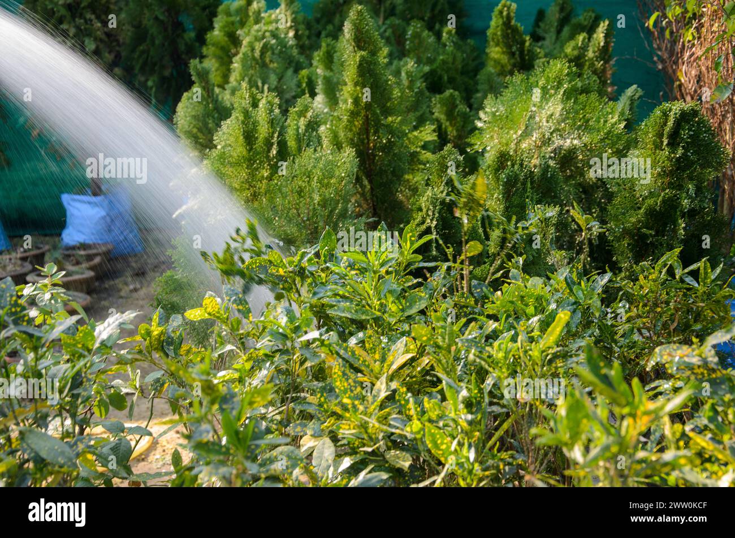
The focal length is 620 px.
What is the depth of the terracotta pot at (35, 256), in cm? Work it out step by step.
Endpoints: (17, 253), (46, 253)
Physical span: about 29.0 cm
Span in pixels = 46 - 17 = 29 px
Distance = focal length * physical span / span in pixels = 620 * 29.0 / 29 = 620.0 cm
